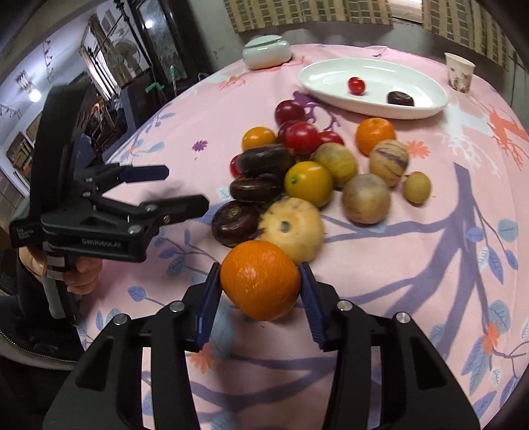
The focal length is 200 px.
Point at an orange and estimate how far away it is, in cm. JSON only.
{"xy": [260, 278], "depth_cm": 9.2}
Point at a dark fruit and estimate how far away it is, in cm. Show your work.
Location: (235, 221)
Edge pixels: (229, 246), (241, 203)
Span in the image = sqrt((241 - 229)^2 + (246 - 203)^2) = 45 px
Real span: about 3.6 cm
Depth = focal length * real span / span in the image = 200 * 3.6 / 45 = 16.0 cm
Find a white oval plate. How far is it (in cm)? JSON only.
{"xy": [326, 78], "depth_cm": 30.1}
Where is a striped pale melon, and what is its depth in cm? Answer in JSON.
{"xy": [388, 157], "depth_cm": 13.2}
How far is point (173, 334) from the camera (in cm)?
5.9
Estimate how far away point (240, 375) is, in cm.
10.4
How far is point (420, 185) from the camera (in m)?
0.125
